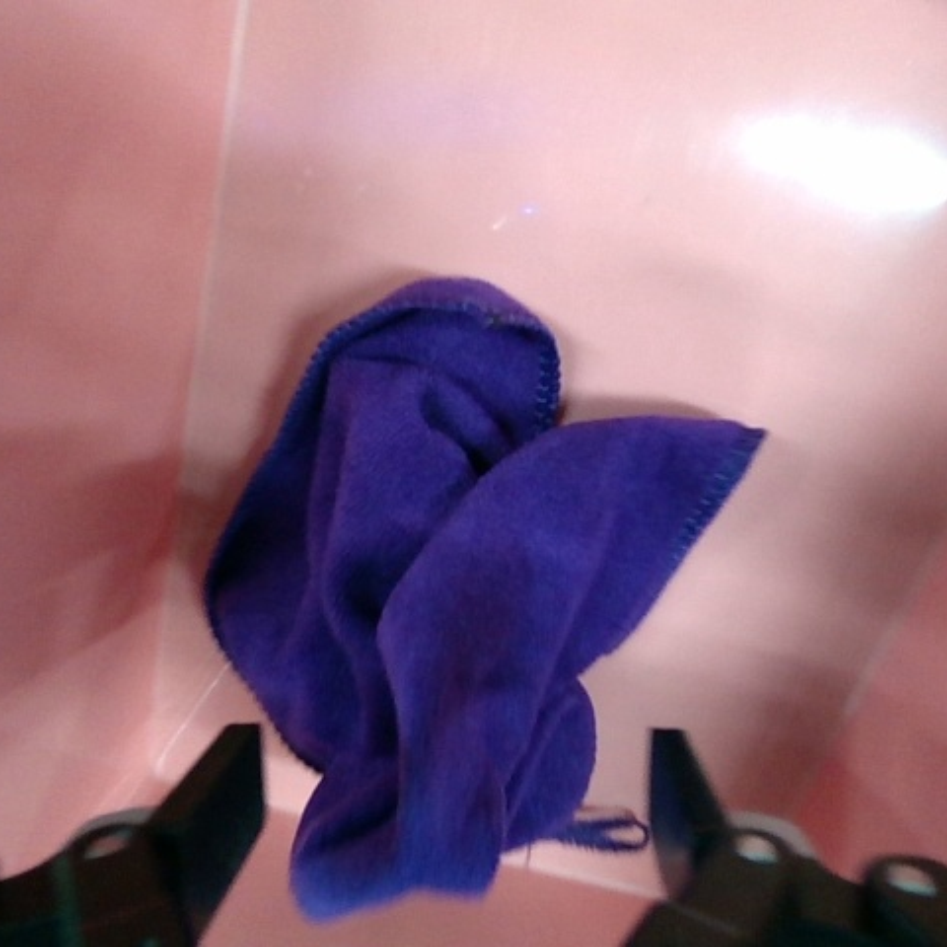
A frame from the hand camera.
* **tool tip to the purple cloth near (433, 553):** 0.044 meters
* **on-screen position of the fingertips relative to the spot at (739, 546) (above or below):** below
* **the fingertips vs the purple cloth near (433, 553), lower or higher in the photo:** lower
